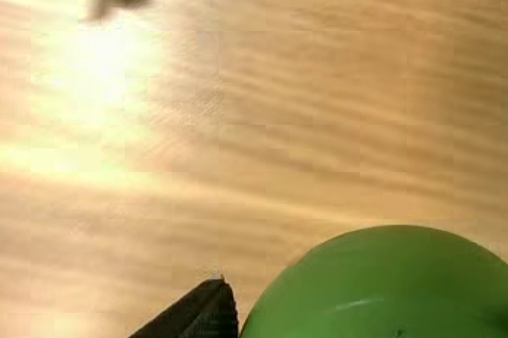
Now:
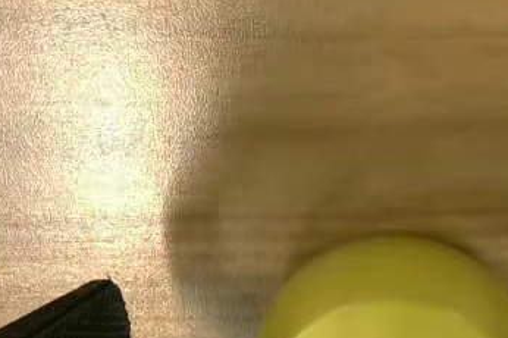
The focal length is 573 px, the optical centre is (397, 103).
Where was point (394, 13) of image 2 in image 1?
out of view
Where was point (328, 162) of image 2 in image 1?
out of view
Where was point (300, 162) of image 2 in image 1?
out of view
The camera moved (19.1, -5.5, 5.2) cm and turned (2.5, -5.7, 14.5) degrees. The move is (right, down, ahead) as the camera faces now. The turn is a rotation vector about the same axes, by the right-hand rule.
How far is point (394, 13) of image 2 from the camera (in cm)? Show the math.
Same point in image 1: out of view, so can't triangulate
Estimated depth ≈ 9.6 cm
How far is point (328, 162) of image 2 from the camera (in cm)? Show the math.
Same point in image 1: out of view, so can't triangulate
Estimated depth ≈ 10.3 cm
